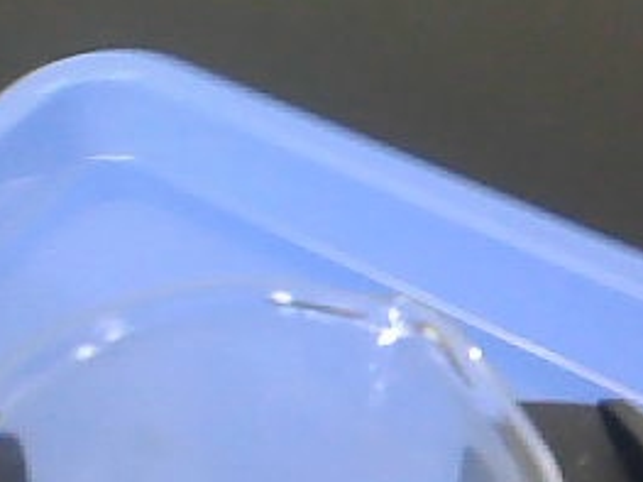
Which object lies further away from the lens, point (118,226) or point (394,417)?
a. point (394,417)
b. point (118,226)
b. point (118,226)
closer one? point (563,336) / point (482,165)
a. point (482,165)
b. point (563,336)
b. point (563,336)
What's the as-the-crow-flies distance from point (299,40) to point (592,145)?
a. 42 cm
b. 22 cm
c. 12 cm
c. 12 cm
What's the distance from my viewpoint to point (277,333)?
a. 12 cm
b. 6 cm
a. 12 cm
